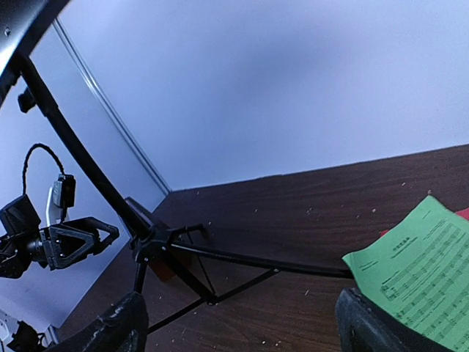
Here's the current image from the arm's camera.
Q1. What's the approach distance from the fingertips to the green sheet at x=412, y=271?
A: 6.4 centimetres
B: 8.9 centimetres
C: 17.6 centimetres
D: 12.6 centimetres
A1. D

Q2. The green sheet sits on which side of the fingers, left or right?
A: left
B: right
A2. B

